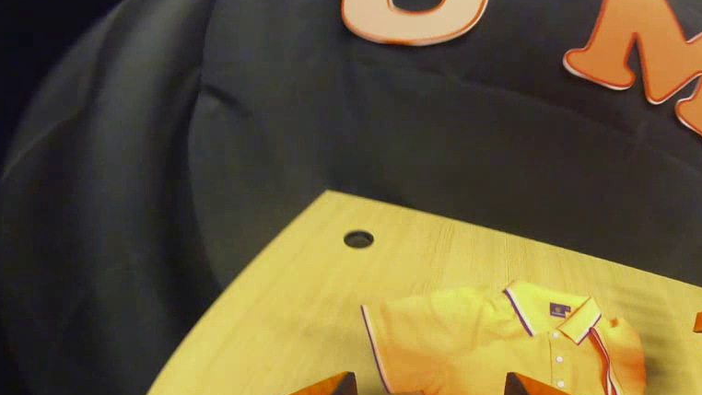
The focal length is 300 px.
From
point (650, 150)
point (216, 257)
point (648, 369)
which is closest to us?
point (648, 369)

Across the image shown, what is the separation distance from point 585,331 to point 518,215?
312 millimetres

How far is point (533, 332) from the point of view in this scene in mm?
328

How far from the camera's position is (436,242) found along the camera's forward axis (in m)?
0.578

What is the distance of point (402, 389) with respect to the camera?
0.274 metres

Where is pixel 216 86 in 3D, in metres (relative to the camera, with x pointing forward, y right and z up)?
(0.636, -0.354, 0.325)

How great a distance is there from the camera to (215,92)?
637 millimetres

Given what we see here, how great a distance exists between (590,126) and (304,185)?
62.9 cm

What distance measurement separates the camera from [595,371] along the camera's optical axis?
237mm

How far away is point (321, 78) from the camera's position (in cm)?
56.1

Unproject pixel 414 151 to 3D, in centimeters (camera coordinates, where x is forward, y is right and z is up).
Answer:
(58.0, 12.2, 10.8)

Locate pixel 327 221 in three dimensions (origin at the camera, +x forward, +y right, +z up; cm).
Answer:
(66.6, -5.4, -6.0)

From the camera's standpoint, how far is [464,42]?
41.5 centimetres

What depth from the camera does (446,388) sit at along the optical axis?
267 mm

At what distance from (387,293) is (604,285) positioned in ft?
1.513

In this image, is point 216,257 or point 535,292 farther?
point 216,257

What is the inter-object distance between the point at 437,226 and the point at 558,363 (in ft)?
1.384

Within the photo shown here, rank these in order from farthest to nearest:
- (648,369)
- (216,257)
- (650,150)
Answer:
(216,257) > (650,150) > (648,369)

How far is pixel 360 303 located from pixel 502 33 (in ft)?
1.817

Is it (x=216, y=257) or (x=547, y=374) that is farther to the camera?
(x=216, y=257)

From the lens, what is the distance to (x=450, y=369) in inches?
11.56

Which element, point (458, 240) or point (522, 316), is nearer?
point (522, 316)

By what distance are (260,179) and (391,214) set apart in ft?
1.100
